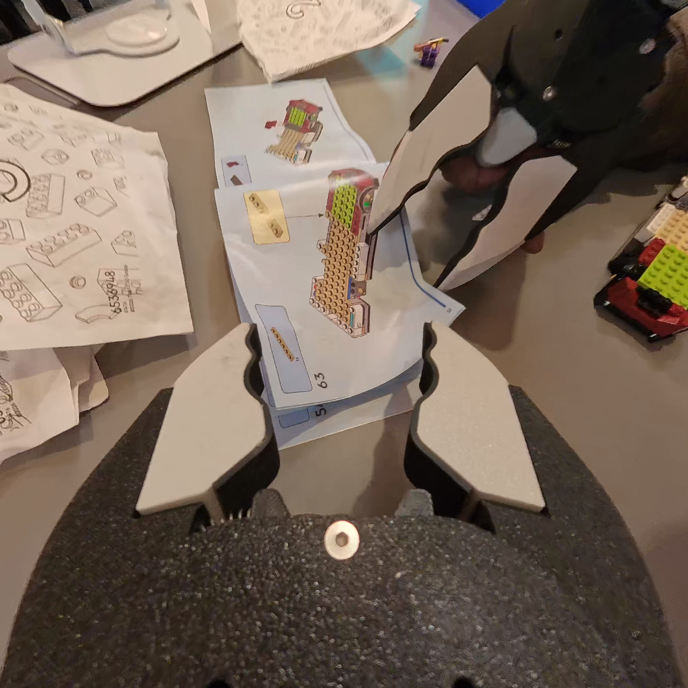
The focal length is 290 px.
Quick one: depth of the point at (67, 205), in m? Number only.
0.163

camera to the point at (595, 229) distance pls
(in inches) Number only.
9.7

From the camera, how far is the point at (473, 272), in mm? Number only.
177

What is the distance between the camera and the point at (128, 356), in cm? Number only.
17.8

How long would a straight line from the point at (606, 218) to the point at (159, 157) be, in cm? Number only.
37.3

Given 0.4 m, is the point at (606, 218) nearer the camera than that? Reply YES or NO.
YES.

